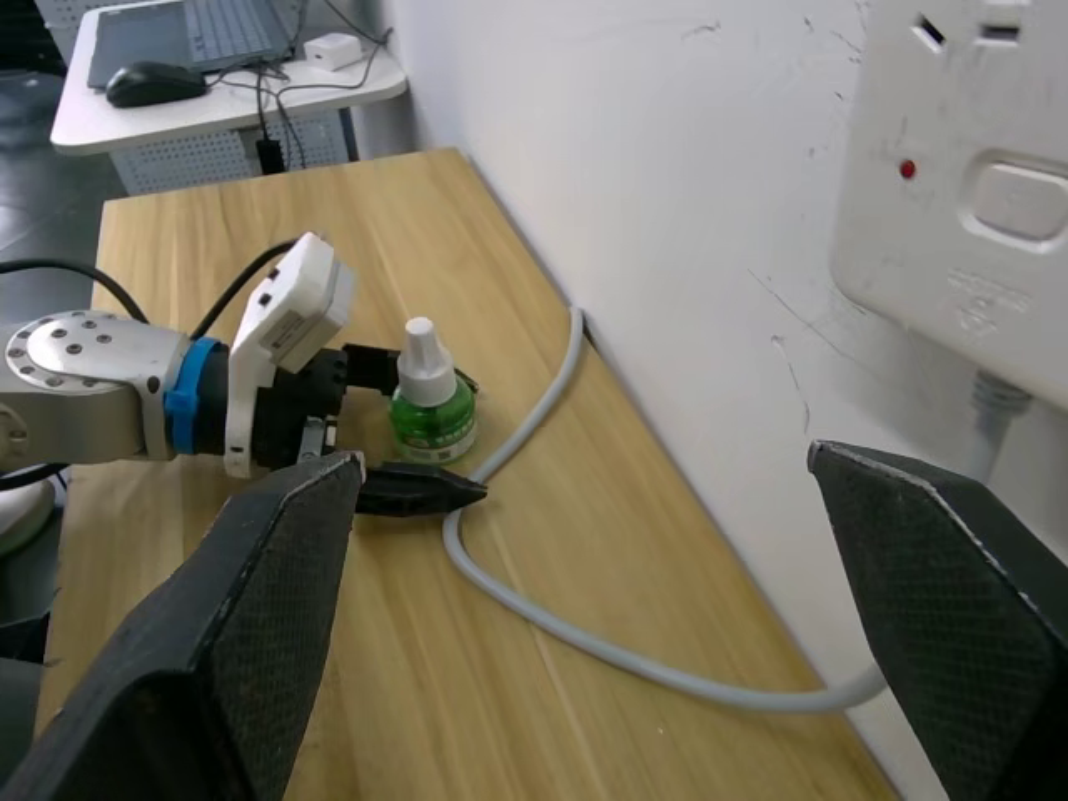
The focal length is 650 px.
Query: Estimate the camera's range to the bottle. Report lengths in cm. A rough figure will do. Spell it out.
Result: Thirty-three centimetres.
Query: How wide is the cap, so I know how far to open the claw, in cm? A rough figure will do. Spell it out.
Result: Three centimetres.
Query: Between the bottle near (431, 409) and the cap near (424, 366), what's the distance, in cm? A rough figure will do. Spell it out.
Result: Two centimetres.
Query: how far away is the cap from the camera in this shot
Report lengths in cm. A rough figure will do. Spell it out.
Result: Thirty-three centimetres.
